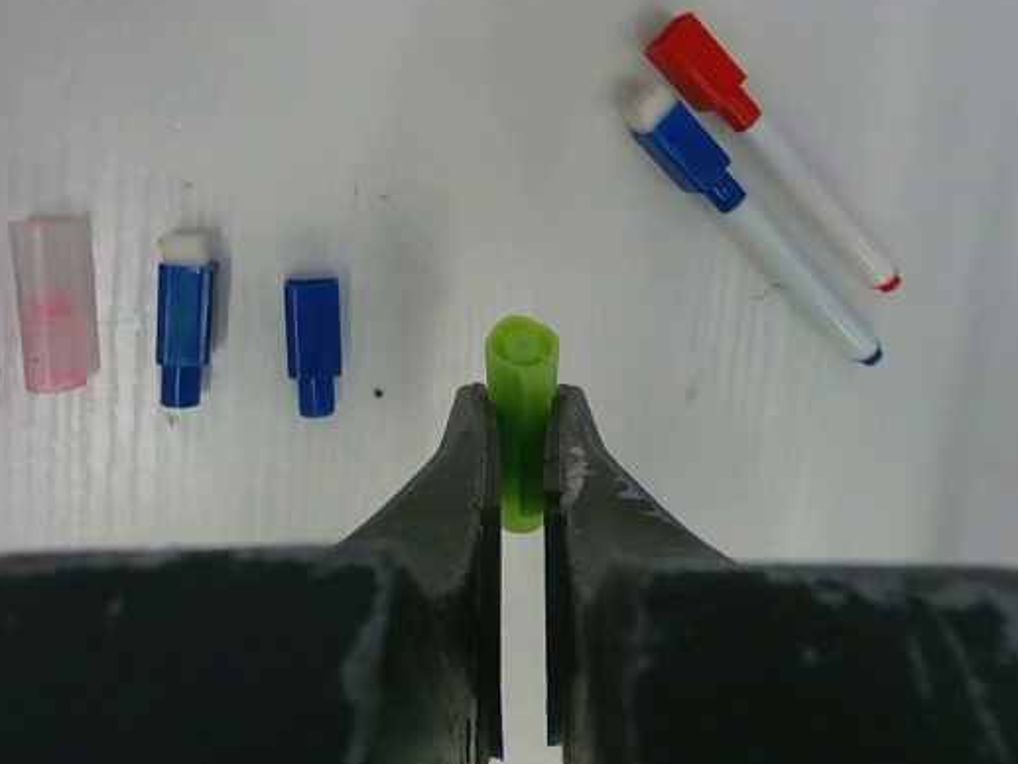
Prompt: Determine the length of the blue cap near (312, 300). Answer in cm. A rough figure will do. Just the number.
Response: 3

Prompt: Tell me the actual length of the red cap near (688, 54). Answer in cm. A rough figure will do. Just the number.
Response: 3

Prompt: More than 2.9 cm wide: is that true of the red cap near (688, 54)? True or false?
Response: False

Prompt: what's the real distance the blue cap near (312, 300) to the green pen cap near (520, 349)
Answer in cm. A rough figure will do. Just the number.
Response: 8

